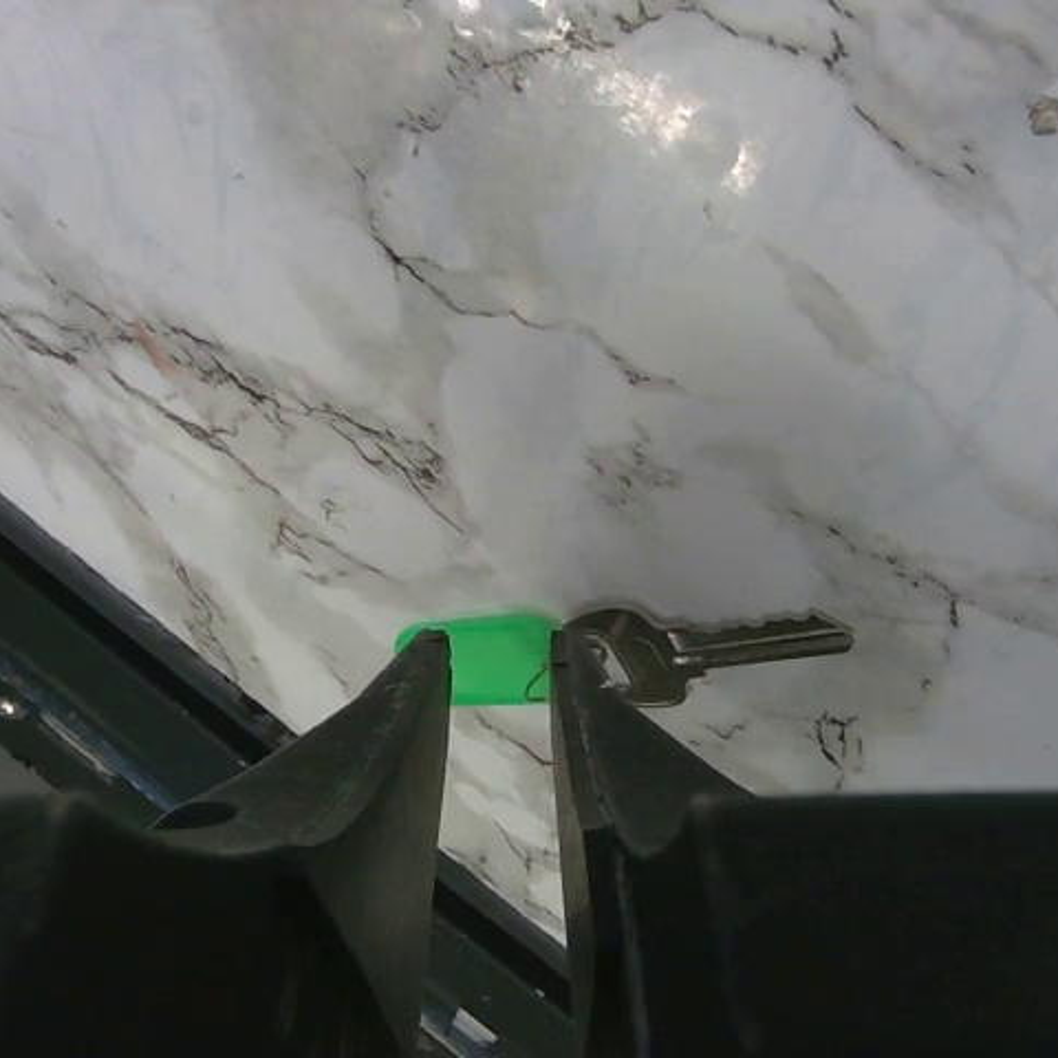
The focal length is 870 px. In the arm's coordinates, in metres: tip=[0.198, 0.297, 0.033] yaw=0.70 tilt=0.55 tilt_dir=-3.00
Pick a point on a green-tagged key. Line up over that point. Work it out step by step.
Green-tagged key: at (499, 649)
Where the gripper would land: (550, 583)
Error right in the image: about -0.009 m
Error up in the image: about -0.016 m
Image right, in the arm's axes = (cos(yaw), sin(yaw)) = (cos(0.70), sin(0.70)) = (0.765, 0.644)
Image up, in the arm's axes = (-sin(yaw), cos(yaw)) = (-0.644, 0.765)
Move = error right * image right + error up * image up = -0.009 * (0.765, 0.644) + (-0.016) * (-0.644, 0.765) = (0.003, -0.018) m
Target = tip + move = (0.198, 0.297) + (0.003, -0.018) = (0.201, 0.279) m
Length of the move = sqrt(0.003^2 + (-0.018)^2) = 0.018 m
Lined up to begin with (within 0.02 m)? 0.018 < 0.02, so yes
